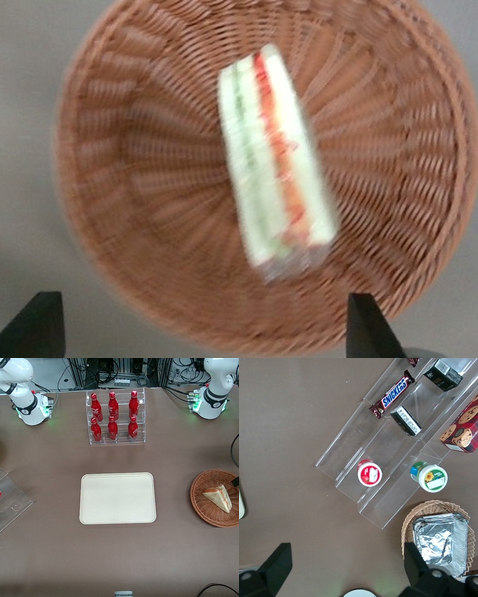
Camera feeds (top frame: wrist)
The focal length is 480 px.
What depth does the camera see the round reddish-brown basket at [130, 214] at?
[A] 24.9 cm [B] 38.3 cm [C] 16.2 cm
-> B
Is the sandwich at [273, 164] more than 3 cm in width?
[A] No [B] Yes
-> B
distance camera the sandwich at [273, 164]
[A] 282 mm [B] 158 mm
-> A
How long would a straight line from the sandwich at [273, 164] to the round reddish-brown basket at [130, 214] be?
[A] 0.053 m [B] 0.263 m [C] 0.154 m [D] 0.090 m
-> C
